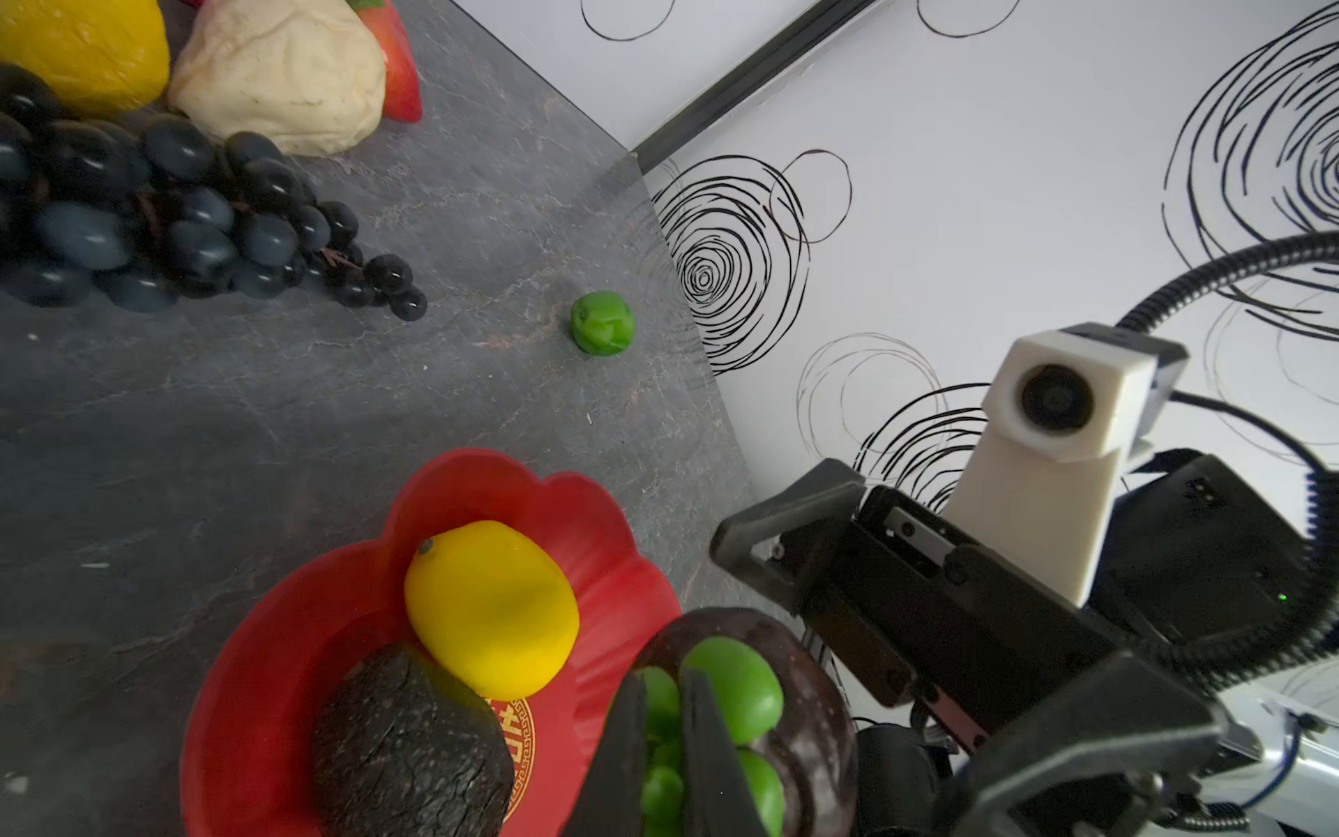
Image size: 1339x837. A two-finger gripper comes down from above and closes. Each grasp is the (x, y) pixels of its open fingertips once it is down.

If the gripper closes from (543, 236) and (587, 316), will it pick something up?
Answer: No

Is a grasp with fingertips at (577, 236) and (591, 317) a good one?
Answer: No

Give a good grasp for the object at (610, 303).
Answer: [[572, 289], [615, 369]]

